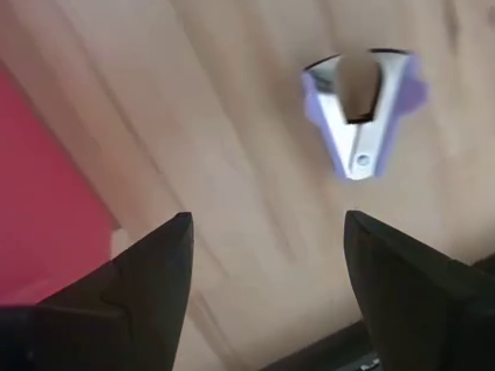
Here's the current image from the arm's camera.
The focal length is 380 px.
<question>How far left/right, up/down and in/out from the fingertips is the purple staple remover? No need to be exact. Write numbers in words.</question>
<answer>Right by four centimetres, up by one centimetre, forward by five centimetres</answer>
